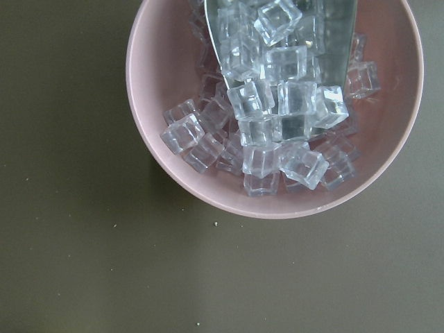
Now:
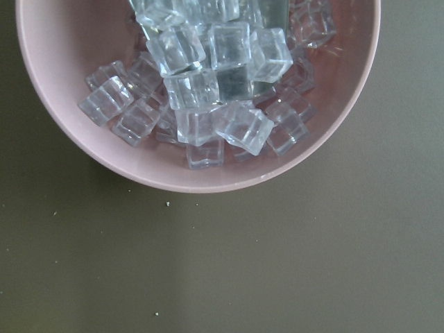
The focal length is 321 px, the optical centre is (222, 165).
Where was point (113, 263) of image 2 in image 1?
[162, 274]
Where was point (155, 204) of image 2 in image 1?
[204, 223]
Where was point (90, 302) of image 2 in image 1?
[139, 309]
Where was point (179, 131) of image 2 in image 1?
[244, 164]
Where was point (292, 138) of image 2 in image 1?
[340, 176]
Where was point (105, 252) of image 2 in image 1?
[156, 264]
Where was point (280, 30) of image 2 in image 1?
[338, 88]
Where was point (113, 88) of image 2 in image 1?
[190, 123]
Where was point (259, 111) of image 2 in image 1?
[320, 154]
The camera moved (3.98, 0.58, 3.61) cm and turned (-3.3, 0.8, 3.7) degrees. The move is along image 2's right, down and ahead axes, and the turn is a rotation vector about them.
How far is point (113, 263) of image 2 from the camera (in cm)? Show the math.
Match in image 1: (162, 274)
Lens distortion: small
Without the rotation = (162, 274) rotated by (3.3, -0.8, -3.7) degrees = (165, 258)
Parallax in x = 165 - 113 = 52 px
Pixels from centre = 165 - 222 = -57 px
Depth = (focal length * move right - pixels from centre * move ahead) / parallax = (321 * 3.98 - (-57) * 3.61) / 52 = (1277.58 - (-205.77)) / 52 = 1483.35 / 52 = 28.5 cm
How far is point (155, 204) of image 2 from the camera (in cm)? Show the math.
Match in image 1: (204, 223)
Lens distortion: small
Without the rotation = (204, 223) rotated by (3.3, -0.8, -3.7) degrees = (203, 205)
Parallax in x = 203 - 155 = 48 px
Pixels from centre = 203 - 222 = -19 px
Depth = (focal length * move right - pixels from centre * move ahead) / parallax = (321 * 3.98 - (-19) * 3.61) / 48 = (1277.58 - (-68.59)) / 48 = 1346.17 / 48 = 28.0 cm
